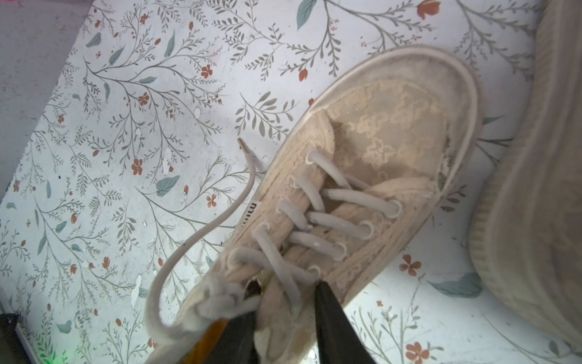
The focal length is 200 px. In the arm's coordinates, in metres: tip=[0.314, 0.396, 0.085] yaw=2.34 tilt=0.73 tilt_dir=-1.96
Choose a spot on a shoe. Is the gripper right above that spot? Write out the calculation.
Shoe: at (526, 231)
Going straight down, the gripper lands at: (289, 294)
Error right in the image ≈ 0.103 m
Error up in the image ≈ 0.029 m
Image right, in the arm's axes = (cos(yaw), sin(yaw)) = (cos(2.34), sin(2.34)) = (-0.696, 0.718)
Image up, in the arm's axes = (-sin(yaw), cos(yaw)) = (-0.718, -0.696)
Move = error right × image right + error up × image up = 0.103 × (-0.696, 0.718) + 0.029 × (-0.718, -0.696) = (-0.093, 0.054) m
Target = tip + move = (0.314, 0.396) + (-0.093, 0.054) = (0.221, 0.450) m
Length of the move = √((-0.093)² + 0.054²) = 0.108 m
Lined up (within 0.02 m)? 0.108 ≥ 0.02, so no
